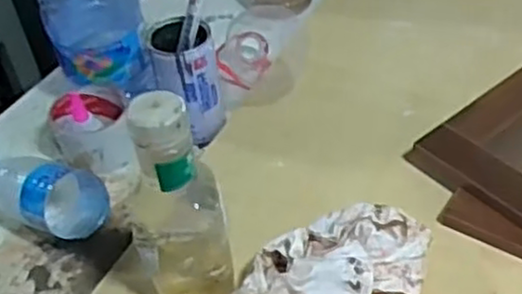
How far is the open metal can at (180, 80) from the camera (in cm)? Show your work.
Opposite edges: (173, 17), (206, 146)
Physical size ≈ 13.5 cm
Size in the image = √((206 − 173)² + (146 − 17)²) = 133 px
Focal length ≈ 720 px
Depth = focal length × physical size ÷ size in the image = 720 × 13.5 ÷ 133 = 73.1 cm
